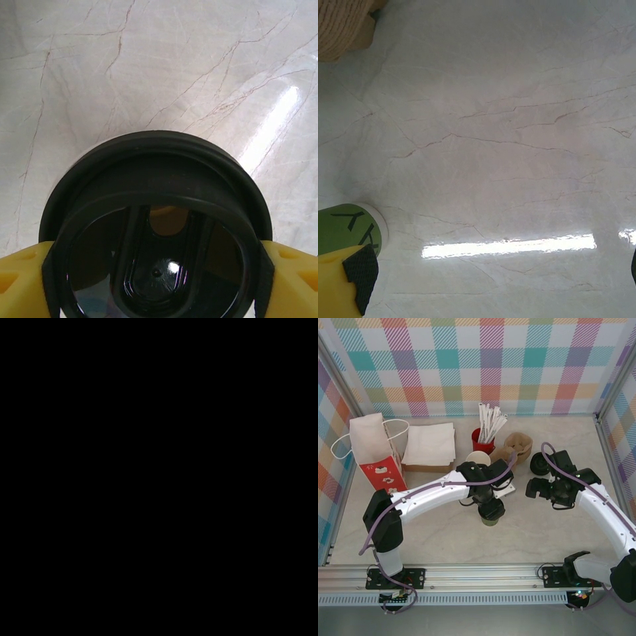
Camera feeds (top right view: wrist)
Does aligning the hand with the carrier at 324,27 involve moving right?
No.
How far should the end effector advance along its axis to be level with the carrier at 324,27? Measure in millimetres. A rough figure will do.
118 millimeters.
